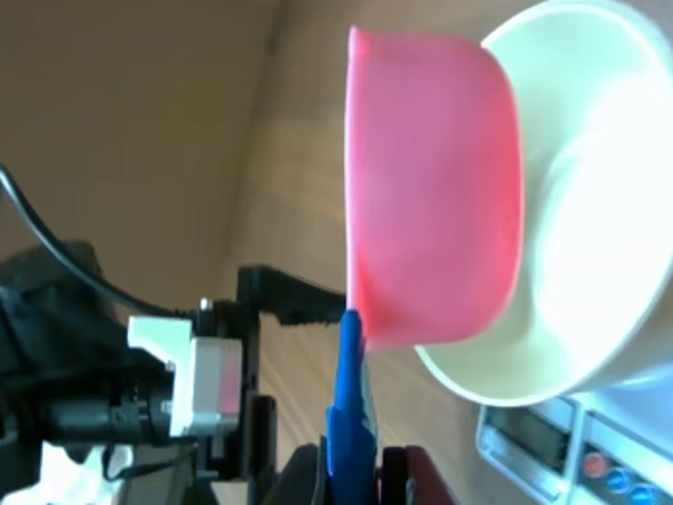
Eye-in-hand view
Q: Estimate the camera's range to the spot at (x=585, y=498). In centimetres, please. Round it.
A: 30 centimetres
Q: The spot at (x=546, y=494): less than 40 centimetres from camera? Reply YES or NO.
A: YES
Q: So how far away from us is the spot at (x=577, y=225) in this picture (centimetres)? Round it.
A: 31 centimetres
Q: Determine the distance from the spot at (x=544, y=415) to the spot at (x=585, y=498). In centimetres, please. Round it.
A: 4 centimetres
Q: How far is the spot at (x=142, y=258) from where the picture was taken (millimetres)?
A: 961 millimetres
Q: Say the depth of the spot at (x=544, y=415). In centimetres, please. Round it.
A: 33 centimetres
